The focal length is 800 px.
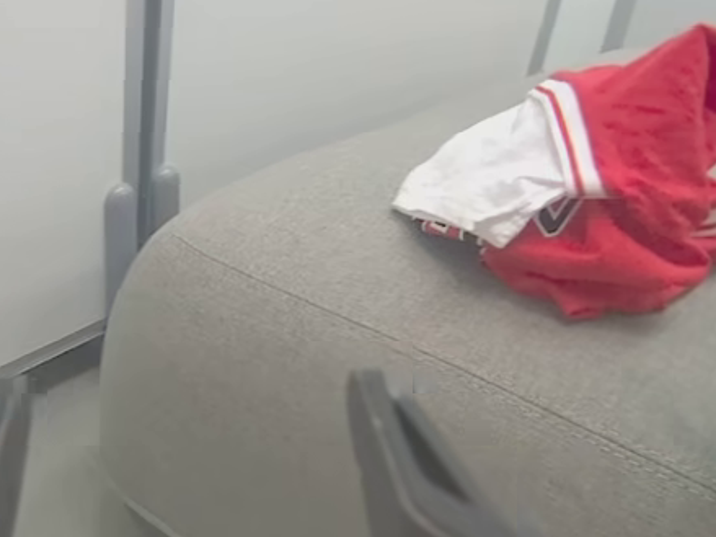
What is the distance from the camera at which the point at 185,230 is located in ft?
1.791

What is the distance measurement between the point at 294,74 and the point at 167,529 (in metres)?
0.630

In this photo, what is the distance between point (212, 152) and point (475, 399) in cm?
60.7

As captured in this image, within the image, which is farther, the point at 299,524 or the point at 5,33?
the point at 5,33

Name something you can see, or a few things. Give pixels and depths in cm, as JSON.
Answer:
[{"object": "grey seat", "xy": [630, 449], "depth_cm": 39.9}, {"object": "upright post", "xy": [149, 41], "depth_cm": 79.4}]

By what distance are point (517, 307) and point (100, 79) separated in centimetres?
48.9

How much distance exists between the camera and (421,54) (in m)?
1.267

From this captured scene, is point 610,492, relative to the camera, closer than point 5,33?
Yes

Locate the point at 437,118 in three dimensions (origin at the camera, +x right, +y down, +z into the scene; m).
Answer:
(0.067, -0.131, 0.734)

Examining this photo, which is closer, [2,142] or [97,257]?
[2,142]

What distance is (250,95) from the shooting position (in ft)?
3.164

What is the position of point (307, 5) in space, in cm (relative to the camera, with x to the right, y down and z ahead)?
(-6.3, -32.0, 98.8)

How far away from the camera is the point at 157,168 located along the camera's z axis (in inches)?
34.19

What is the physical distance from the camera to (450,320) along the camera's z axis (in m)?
0.454

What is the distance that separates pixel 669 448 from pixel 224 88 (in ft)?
2.193

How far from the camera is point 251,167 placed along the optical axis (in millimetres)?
1028

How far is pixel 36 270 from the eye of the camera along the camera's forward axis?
2.540 ft

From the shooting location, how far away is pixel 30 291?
0.778 meters
